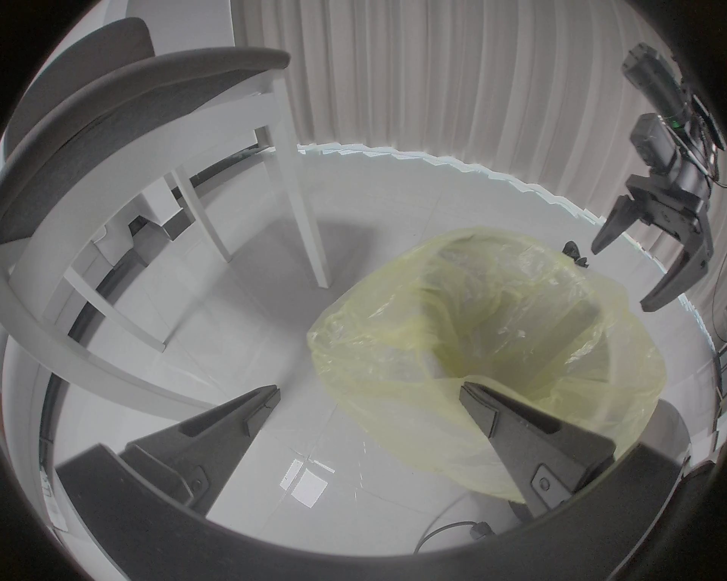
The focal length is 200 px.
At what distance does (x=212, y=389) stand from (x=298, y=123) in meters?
1.77

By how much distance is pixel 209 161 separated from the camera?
1.18 meters

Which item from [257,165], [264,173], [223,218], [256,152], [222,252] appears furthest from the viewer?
[256,152]

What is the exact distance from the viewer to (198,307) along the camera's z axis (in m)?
0.45

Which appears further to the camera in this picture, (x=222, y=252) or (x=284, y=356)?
(x=222, y=252)

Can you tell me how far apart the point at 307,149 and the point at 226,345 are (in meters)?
1.63

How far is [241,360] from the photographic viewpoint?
1.197ft

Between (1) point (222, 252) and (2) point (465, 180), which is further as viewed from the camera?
(2) point (465, 180)

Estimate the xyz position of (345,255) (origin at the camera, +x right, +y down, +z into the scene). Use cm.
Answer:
(-5.3, -9.5, 53.8)

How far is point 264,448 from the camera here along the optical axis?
26.4 centimetres

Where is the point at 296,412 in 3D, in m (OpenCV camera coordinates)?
(-0.120, 0.218, 0.306)

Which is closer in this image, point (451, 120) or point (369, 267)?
point (369, 267)

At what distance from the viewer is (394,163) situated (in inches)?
40.71

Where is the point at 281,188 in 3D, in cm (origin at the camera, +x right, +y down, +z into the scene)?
(-42.0, -51.3, 88.2)

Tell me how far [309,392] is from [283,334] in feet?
0.46

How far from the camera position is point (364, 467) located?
0.812 feet

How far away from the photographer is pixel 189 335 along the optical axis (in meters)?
0.40

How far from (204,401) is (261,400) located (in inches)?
16.14

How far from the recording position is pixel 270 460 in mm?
251

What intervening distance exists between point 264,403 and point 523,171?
146.8 centimetres

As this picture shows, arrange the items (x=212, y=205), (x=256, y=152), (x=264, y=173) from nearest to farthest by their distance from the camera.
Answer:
(x=212, y=205) → (x=264, y=173) → (x=256, y=152)

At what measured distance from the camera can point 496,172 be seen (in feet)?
3.07

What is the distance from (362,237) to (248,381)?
1.578 ft
